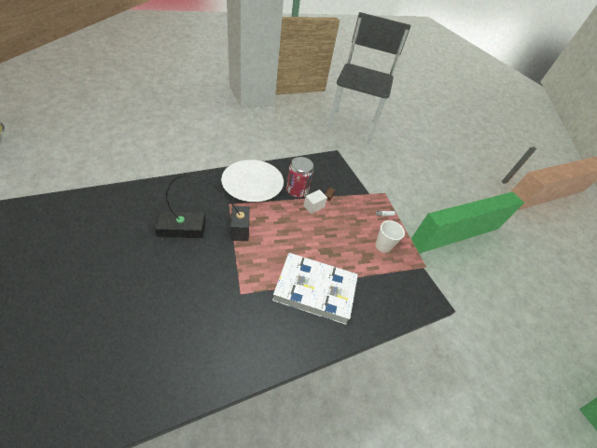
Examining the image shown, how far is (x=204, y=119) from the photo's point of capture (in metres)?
2.722

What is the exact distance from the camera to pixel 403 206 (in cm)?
235.2

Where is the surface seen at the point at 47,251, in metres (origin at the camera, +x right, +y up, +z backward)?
(-0.672, -0.074, -0.839)

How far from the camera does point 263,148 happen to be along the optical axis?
2568 mm

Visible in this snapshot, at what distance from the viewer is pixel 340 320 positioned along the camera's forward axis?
817mm

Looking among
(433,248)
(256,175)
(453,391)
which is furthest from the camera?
(433,248)

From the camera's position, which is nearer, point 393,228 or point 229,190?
point 393,228

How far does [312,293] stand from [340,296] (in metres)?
0.075

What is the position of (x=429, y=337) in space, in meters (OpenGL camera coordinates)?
(0.714, -0.617, -1.709)

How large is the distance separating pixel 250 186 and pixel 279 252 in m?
0.291

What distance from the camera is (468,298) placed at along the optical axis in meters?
1.908

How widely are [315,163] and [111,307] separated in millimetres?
830

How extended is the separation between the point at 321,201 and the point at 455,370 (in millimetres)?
1244

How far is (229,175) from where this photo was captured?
1.103m

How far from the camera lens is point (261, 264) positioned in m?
0.904

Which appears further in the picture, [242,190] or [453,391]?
[453,391]

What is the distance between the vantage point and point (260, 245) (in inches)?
37.23

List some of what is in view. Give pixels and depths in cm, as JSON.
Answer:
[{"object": "jar", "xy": [299, 176], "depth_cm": 102.3}, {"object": "box", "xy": [314, 202], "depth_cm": 102.7}, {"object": "plate", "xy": [252, 180], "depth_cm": 111.8}, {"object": "cup", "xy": [391, 231], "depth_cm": 99.5}]
